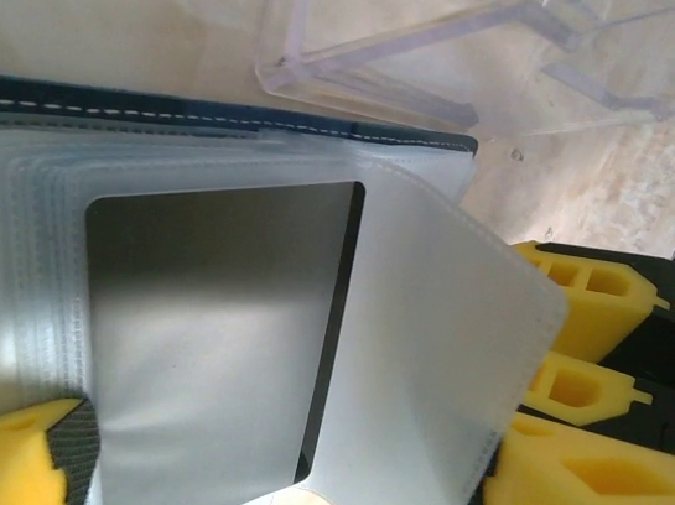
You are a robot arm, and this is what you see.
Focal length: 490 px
Input: Left or right: where is the loose sleeve leaf @ x=427, y=357 relative to the jaws?
Output: right
Input: Give the up/down error between the gripper's forward axis and the black credit card @ x=218, y=332, measured in the wrist camera view.
Output: up: 1.2 centimeters
Input: The black credit card @ x=218, y=332, relative to the gripper: left side or right side?
Output: left
Input: Please report the up or down distance, in the wrist camera image, between the gripper's pointing line and the loose sleeve leaf @ x=427, y=357.
Output: up: 1.2 centimeters
